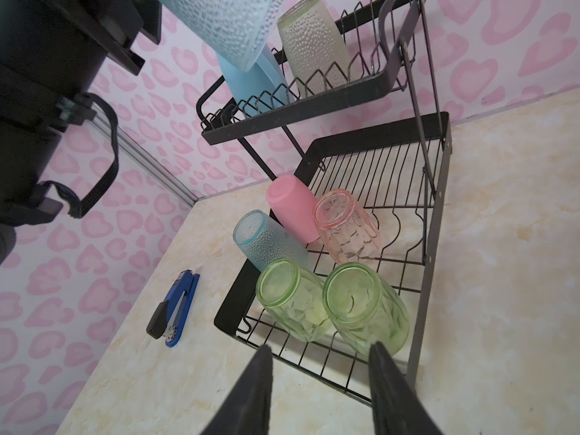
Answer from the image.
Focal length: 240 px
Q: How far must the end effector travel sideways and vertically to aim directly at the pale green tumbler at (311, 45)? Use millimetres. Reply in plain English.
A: Adjust 3 millimetres left and 126 millimetres up.
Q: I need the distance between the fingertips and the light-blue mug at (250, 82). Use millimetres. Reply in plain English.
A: 332 millimetres, roughly.
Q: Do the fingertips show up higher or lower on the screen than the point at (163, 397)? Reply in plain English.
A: The fingertips are higher in the photo.
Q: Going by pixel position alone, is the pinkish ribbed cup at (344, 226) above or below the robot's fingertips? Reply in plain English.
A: In the image, the pinkish ribbed cup at (344, 226) is above the robot's fingertips.
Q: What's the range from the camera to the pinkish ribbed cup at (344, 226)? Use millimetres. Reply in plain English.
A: The camera is 303 millimetres from the pinkish ribbed cup at (344, 226).
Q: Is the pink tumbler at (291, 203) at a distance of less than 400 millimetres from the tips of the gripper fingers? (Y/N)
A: Y
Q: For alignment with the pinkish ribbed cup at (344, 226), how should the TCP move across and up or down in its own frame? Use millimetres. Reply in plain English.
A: Aligning the claw with the pinkish ribbed cup at (344, 226) in the gripper's frame takes 36 millimetres right and 56 millimetres down.
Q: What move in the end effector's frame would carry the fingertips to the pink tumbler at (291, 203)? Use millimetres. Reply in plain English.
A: In the end effector's own frame, reaching the pink tumbler at (291, 203) takes a move of 36 millimetres left, 62 millimetres down and 285 millimetres forward.
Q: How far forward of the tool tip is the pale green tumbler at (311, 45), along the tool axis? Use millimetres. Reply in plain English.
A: Approximately 252 millimetres.
